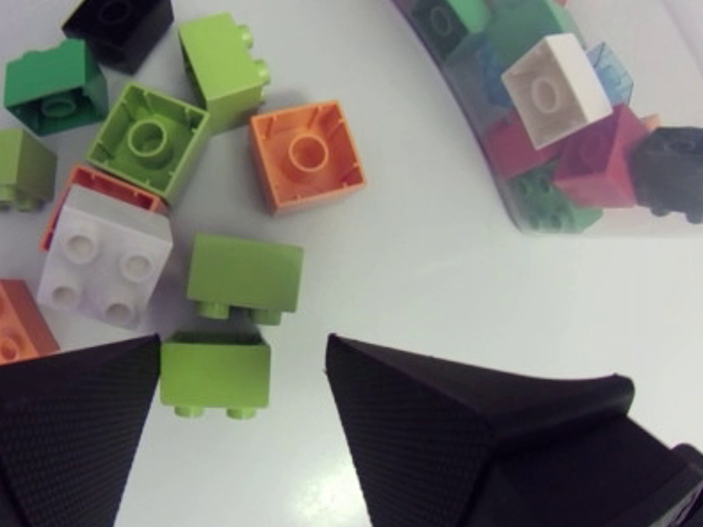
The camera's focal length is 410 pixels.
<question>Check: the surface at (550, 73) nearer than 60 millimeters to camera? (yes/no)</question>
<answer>No.</answer>
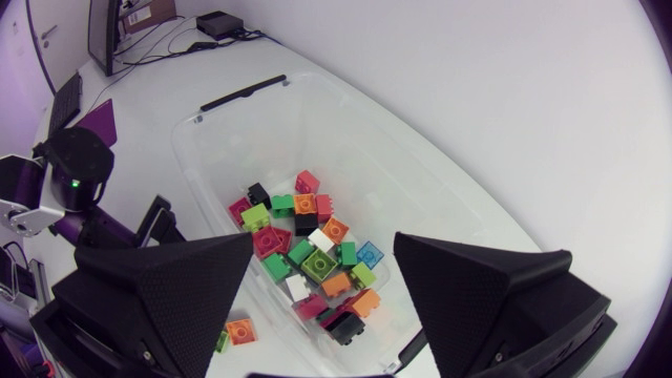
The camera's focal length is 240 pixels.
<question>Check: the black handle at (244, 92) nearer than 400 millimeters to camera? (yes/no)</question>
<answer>Yes.</answer>
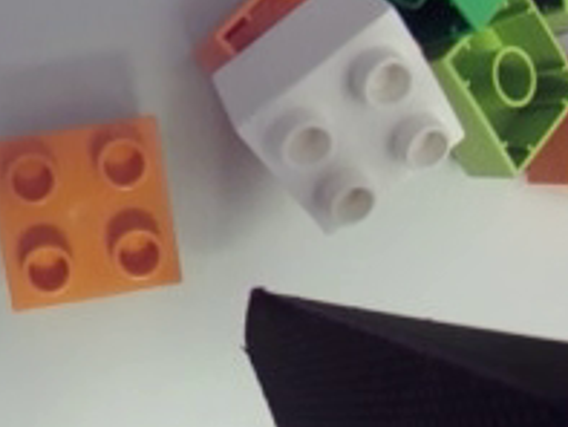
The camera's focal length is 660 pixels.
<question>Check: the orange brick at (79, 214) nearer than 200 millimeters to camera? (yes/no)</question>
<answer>Yes.</answer>
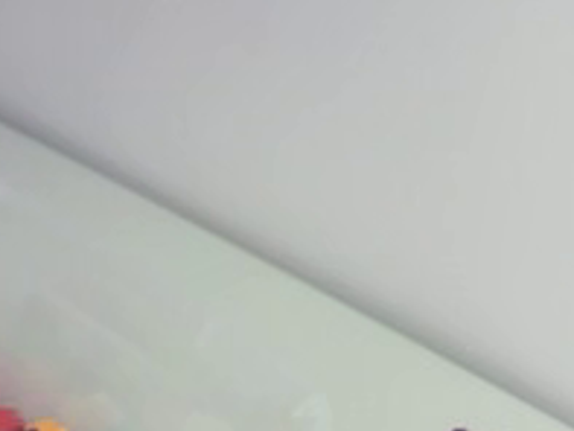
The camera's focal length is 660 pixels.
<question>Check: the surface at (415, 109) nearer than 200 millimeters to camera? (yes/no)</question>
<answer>No.</answer>
